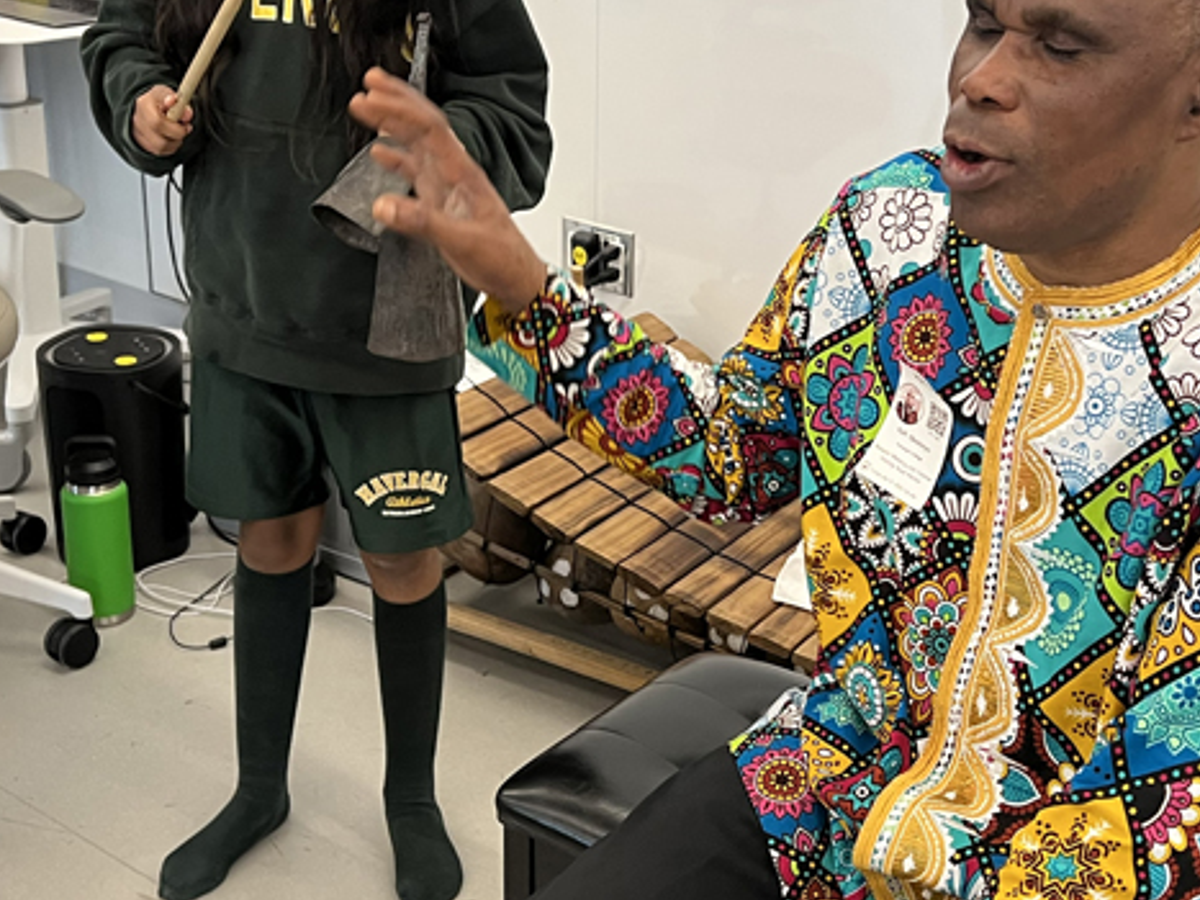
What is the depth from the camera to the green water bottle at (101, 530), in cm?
285.8
